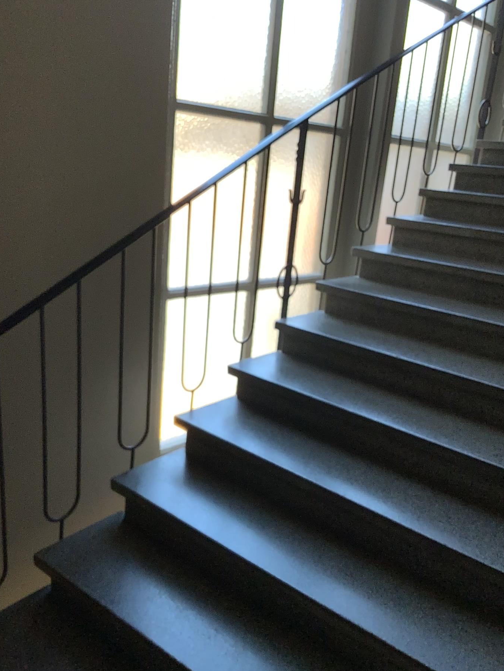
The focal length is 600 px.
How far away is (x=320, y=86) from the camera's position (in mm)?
3375

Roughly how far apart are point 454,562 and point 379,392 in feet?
2.78

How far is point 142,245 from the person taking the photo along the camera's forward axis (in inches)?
97.6

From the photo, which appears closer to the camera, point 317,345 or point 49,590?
point 49,590

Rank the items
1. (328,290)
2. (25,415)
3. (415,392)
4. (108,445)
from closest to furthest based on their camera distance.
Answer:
(25,415) → (415,392) → (108,445) → (328,290)

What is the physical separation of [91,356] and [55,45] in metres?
1.15

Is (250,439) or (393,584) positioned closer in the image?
(393,584)

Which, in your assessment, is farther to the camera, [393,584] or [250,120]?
[250,120]

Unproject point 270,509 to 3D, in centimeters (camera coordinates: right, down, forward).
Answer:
(7, 62, 212)

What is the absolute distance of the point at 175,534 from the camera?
6.91 ft

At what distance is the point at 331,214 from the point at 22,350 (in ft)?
7.28

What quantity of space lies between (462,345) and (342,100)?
1.30m

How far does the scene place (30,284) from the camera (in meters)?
2.19

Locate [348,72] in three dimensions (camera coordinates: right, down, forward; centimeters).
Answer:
(56, -152, 346)

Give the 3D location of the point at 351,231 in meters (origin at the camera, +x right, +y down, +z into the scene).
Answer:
(0.62, -0.65, 3.75)

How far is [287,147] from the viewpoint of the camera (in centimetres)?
328

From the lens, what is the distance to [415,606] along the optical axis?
67.1 inches

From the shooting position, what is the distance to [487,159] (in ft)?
12.0

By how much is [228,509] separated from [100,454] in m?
0.75

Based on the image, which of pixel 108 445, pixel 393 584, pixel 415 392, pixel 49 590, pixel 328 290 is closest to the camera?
pixel 393 584

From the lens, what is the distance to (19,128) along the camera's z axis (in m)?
2.02

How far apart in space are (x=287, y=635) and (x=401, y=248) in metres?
2.26

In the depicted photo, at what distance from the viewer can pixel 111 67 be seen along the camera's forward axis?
7.18ft
